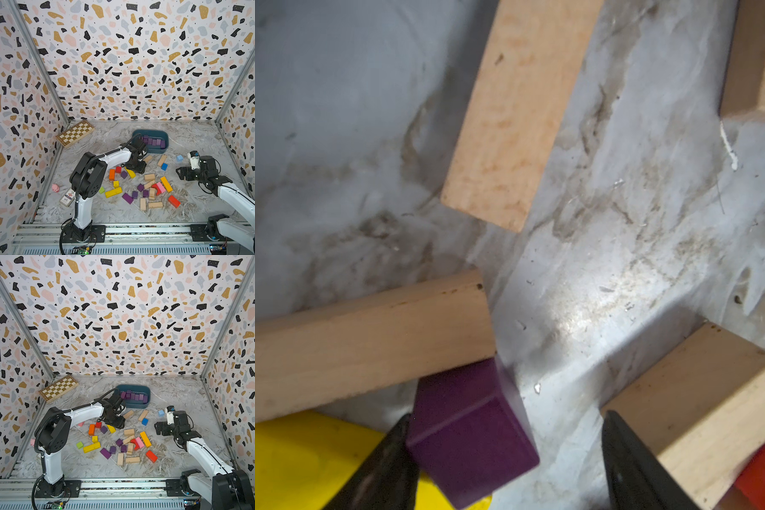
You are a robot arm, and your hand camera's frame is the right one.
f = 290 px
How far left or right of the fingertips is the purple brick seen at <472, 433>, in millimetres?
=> Left: 11 mm.
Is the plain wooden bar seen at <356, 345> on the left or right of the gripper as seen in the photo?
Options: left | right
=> left
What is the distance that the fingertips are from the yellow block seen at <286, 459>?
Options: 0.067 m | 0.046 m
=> 0.067 m
